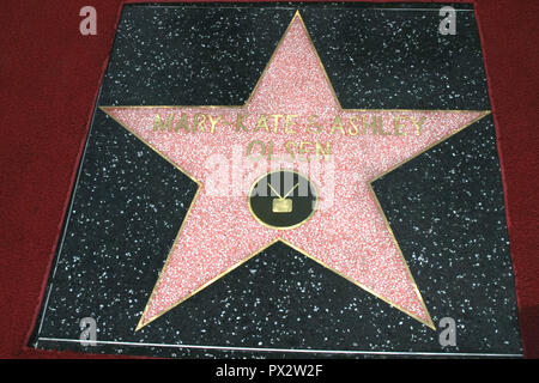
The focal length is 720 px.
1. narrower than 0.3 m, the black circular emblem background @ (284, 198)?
yes
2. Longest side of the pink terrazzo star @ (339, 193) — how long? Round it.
0.8 m
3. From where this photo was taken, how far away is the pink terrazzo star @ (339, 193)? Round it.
1.6 m
